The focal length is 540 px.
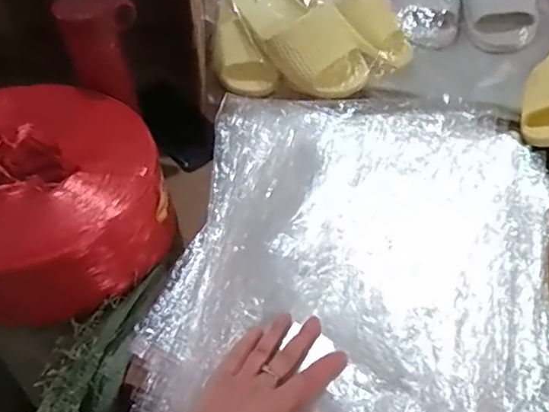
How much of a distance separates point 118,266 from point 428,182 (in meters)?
0.346

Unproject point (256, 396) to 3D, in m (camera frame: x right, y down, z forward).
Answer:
(-0.016, 0.174, 0.494)

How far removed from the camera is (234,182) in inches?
23.72

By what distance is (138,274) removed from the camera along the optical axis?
0.598 meters

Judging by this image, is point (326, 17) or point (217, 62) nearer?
point (326, 17)

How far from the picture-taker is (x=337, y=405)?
1.644 feet

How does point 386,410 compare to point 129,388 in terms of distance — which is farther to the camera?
point 129,388

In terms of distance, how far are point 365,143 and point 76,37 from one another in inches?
13.89

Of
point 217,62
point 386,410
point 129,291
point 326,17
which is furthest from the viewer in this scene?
point 217,62

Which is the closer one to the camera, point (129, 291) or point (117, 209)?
point (117, 209)

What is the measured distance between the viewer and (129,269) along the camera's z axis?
0.586 metres

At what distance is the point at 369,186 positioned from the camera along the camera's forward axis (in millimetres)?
606

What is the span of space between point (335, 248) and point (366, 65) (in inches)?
13.72

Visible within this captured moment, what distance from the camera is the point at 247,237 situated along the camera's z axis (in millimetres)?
583

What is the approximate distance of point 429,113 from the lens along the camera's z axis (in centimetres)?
62.2

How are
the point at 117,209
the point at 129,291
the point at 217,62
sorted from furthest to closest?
the point at 217,62 > the point at 129,291 > the point at 117,209

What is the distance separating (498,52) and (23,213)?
2.527 ft

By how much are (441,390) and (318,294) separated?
0.149 m

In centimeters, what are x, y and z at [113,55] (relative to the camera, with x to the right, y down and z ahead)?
(-19.5, -18.2, 65.9)

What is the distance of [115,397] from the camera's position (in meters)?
0.554

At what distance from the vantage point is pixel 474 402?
45.3 centimetres

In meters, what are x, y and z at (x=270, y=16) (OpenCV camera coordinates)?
(-0.006, -0.273, 0.783)

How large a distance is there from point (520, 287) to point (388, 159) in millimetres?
194
